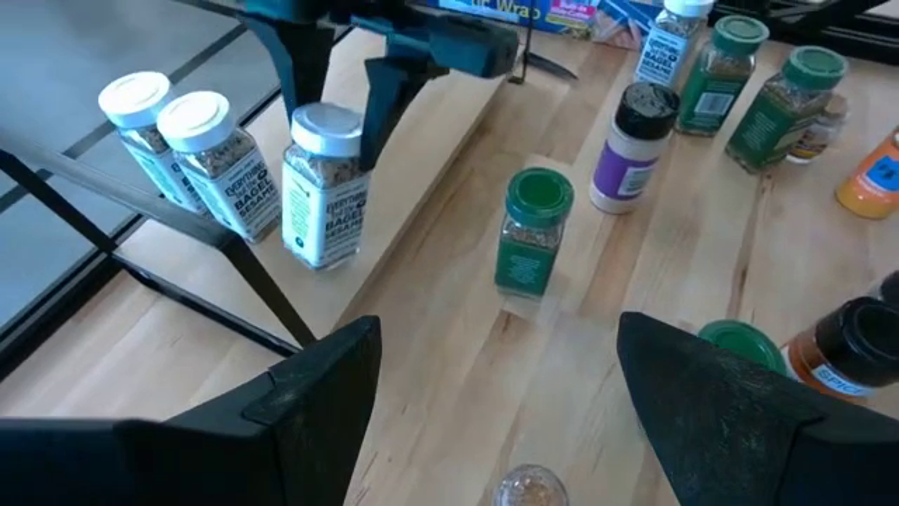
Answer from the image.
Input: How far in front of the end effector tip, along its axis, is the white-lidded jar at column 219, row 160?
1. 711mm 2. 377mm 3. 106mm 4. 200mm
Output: 4
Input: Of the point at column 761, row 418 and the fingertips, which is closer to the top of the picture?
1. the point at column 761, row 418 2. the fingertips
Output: 2
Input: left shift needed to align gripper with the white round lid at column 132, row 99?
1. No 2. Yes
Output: 2
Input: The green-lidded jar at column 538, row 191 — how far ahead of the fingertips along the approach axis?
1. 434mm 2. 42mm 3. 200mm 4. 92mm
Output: 3
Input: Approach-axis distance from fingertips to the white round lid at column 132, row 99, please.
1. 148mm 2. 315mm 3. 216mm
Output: 3
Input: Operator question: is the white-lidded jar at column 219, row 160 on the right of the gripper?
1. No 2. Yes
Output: 1
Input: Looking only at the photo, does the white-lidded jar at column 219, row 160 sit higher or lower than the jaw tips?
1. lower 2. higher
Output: 2
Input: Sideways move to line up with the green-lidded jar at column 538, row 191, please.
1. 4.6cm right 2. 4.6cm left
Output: 1
